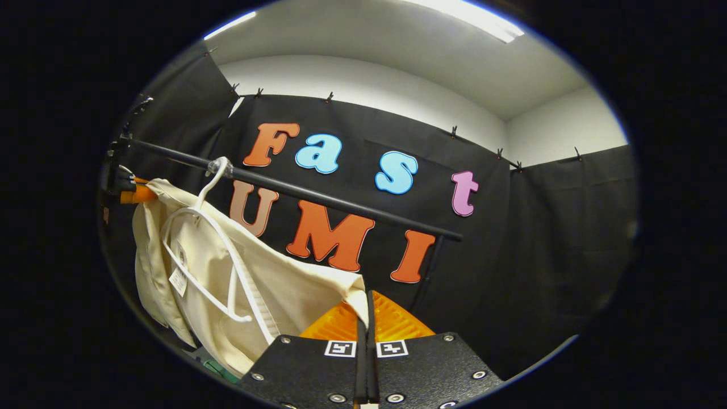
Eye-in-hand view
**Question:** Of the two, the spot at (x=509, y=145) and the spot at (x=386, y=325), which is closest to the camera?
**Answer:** The spot at (x=386, y=325).

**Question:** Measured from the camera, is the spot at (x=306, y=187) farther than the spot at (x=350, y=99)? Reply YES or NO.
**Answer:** NO.

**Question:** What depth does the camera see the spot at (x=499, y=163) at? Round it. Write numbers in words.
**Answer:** One hundred centimetres.

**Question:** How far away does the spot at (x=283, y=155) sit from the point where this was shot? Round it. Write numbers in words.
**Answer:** Ninety-one centimetres.

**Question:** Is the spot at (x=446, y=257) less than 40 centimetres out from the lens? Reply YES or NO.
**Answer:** NO.

